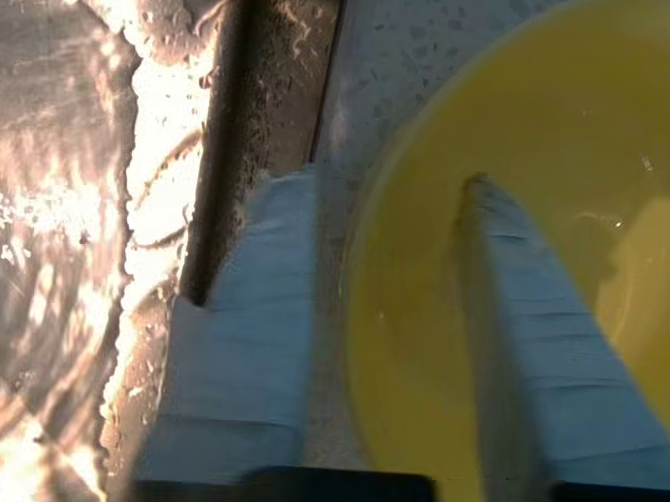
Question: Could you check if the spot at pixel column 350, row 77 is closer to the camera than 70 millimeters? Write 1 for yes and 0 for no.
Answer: 0

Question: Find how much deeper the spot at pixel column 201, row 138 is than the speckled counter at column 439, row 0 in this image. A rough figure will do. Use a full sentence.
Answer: The distance from the camera to the spot at pixel column 201, row 138 exceeds that to the speckled counter at column 439, row 0 by 202 millimeters.

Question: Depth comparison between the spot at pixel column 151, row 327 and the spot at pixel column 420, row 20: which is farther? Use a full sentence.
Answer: As for the spot at pixel column 151, row 327 and the spot at pixel column 420, row 20, the farther away is the spot at pixel column 151, row 327.

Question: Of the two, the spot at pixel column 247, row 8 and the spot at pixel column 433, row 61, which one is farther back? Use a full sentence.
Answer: Of the two, the spot at pixel column 247, row 8 and the spot at pixel column 433, row 61, the farther is the spot at pixel column 247, row 8.

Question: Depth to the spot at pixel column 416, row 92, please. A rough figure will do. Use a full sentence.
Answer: The spot at pixel column 416, row 92 lies at roughly 143 millimeters from the camera.

